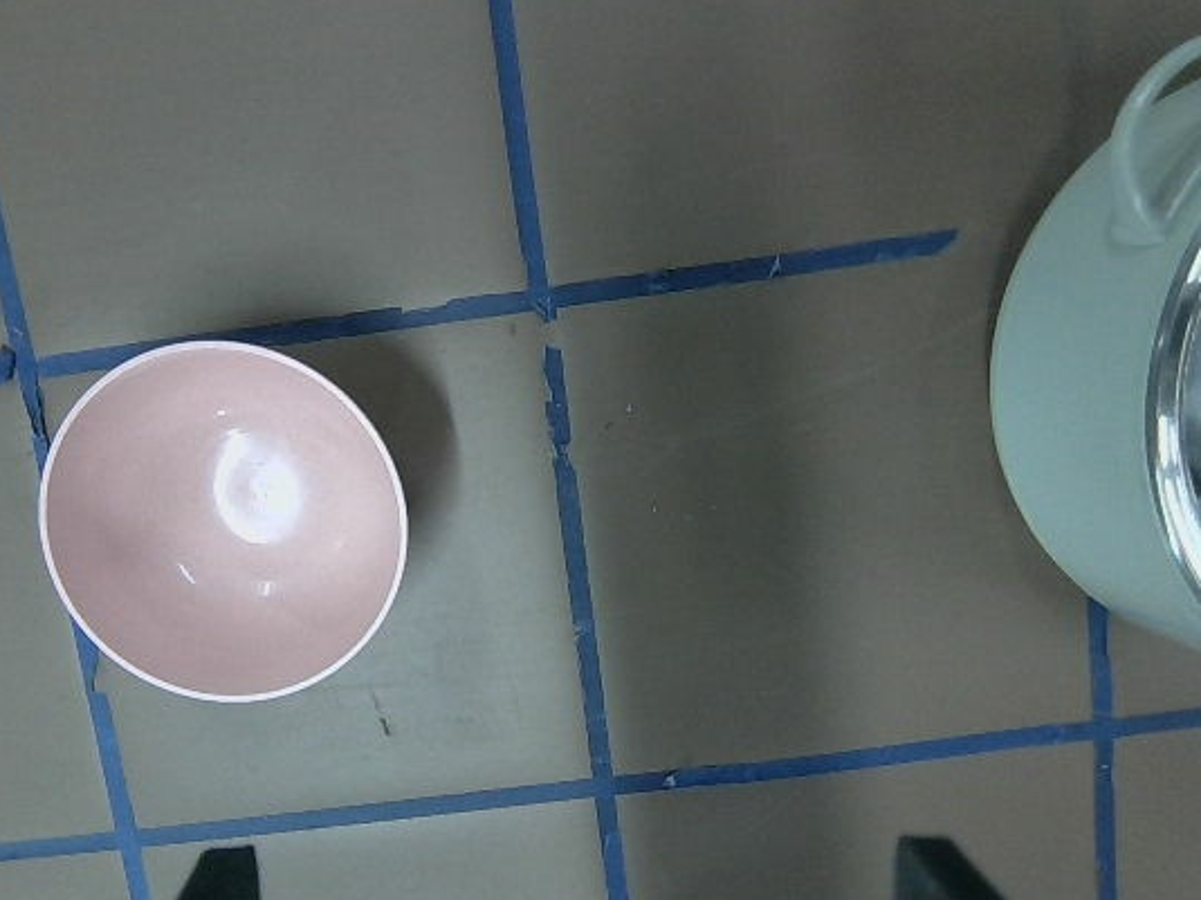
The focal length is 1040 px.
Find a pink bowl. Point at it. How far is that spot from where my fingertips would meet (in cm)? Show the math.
Where the fingertips would meet: at (569, 869), depth ≈ 16.0 cm
Pink bowl: at (225, 515), depth ≈ 47.9 cm
Ahead = object depth − fingertip depth = 47.9 − 16.0 = 31.9 cm
Right of the fingertips ≈ -13.5 cm
Down from the fingertips ≈ -4.8 cm
Straight-line distance = √(ahead² + right² + down²) = √(31.9² + (-13.5)² + (-4.8)²) = 35.0 cm
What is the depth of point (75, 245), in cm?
46.6
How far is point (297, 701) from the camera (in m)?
0.505
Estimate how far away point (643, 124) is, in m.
0.450
